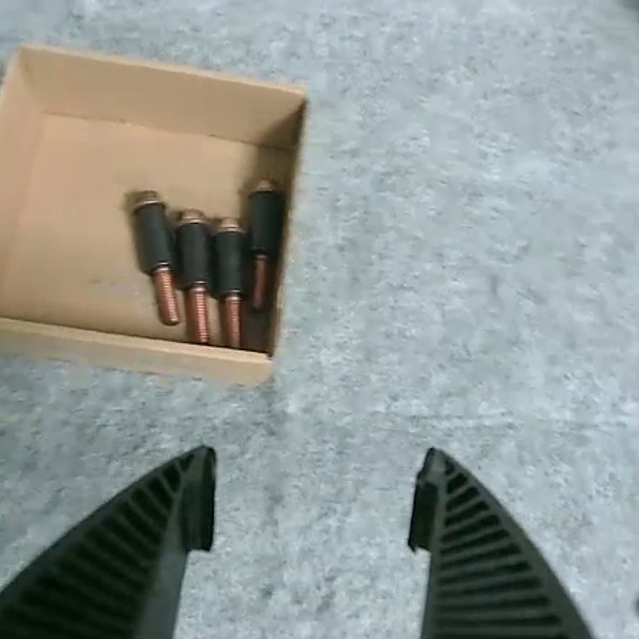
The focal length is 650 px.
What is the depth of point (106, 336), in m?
0.296
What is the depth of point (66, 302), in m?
0.349
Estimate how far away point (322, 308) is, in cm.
36.0
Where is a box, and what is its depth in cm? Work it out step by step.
Location: (17, 173)
Edge pixels: (102, 363), (146, 64)
Size in the image = sqrt((146 - 102)^2 + (363 - 64)^2) = 302 px
Physical size: about 15.7 cm
Distance = focal length * physical size / size in the image = 650 * 15.7 / 302 = 33.8 cm
